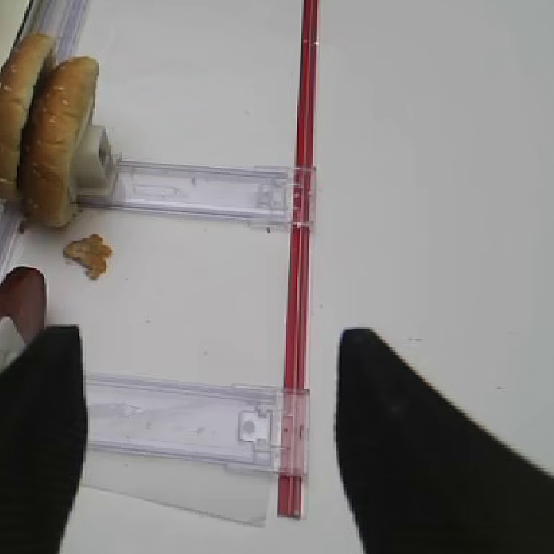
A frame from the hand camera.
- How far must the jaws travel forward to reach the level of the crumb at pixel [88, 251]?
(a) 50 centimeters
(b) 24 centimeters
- (b) 24 centimeters
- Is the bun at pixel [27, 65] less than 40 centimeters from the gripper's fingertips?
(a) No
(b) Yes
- (b) Yes
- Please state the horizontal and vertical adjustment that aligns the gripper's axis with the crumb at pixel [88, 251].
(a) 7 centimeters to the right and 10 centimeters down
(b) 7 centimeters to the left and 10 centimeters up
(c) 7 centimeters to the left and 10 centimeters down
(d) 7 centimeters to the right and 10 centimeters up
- (c) 7 centimeters to the left and 10 centimeters down
